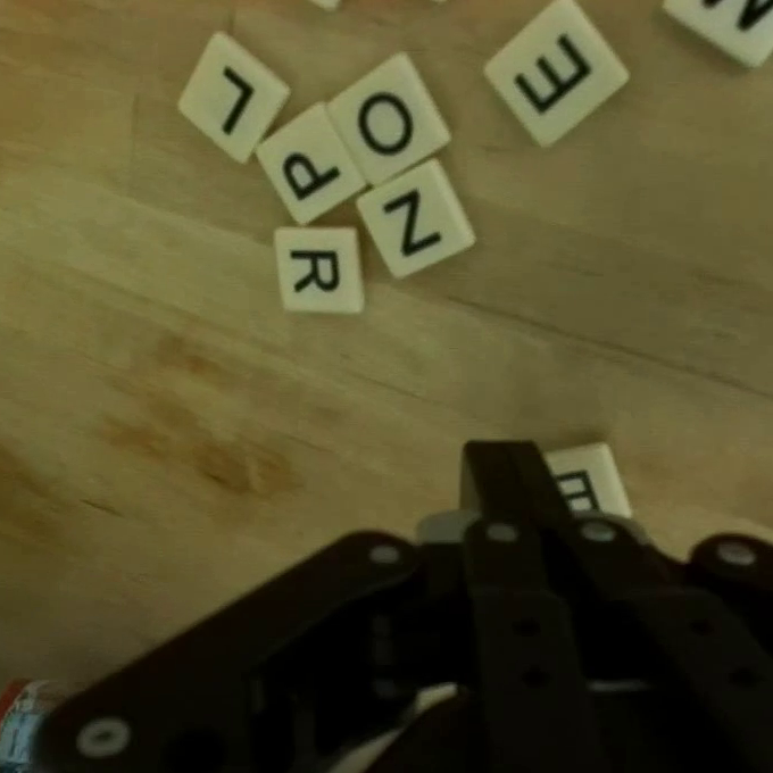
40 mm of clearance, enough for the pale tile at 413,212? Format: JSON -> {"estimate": true}
